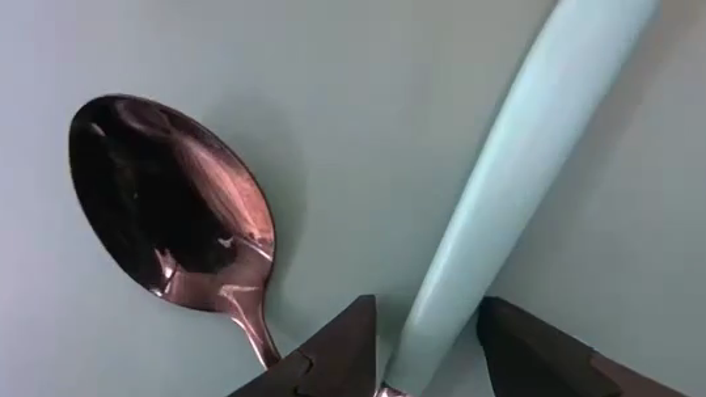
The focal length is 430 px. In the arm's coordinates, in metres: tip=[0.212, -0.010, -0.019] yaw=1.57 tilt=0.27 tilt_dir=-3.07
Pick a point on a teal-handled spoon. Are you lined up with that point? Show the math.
Teal-handled spoon: pixel (521, 184)
Going straight down, the gripper lands at: (432, 314)
Offset right in the image ≈ 0.017 m
Offset up in the image ≈ 0.032 m
Image right, in the arm's axes = (cos(yaw), sin(yaw)) = (cos(1.57), sin(1.57)) = (0.001, 1.000)
Image up, in the arm's axes = (-sin(yaw), cos(yaw)) = (-1.000, 0.001)
Move = offset right × image right + offset up × image up = 0.017 × (0.001, 1.000) + 0.032 × (-1.000, 0.001) = (-0.032, 0.017) m
Goal = tip + move = (0.212, -0.010) + (-0.032, 0.017) = (0.180, 0.007) m
Distance to move = √((-0.032)² + 0.017²) = 0.036 m
Lined up (within 0.02 m)? 0.036 ≥ 0.02, so no
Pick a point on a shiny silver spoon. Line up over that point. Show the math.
Shiny silver spoon: pixel (168, 197)
Going straight down, the gripper lands at: (432, 314)
Offset right in the image ≈ -0.061 m
Offset up in the image ≈ 0.030 m
Image right, in the arm's axes = (cos(yaw), sin(yaw)) = (cos(1.57), sin(1.57)) = (0.001, 1.000)
Image up, in the arm's axes = (-sin(yaw), cos(yaw)) = (-1.000, 0.001)
Move = offset right × image right + offset up × image up = -0.061 × (0.001, 1.000) + 0.030 × (-1.000, 0.001) = (-0.030, -0.061) m
Goal = tip + move = (0.212, -0.010) + (-0.030, -0.061) = (0.182, -0.071) m
Distance to move = √((-0.030)² + (-0.061)²) = 0.068 m
Already lined up (within 0.02 m)? 0.068 ≥ 0.02, so no
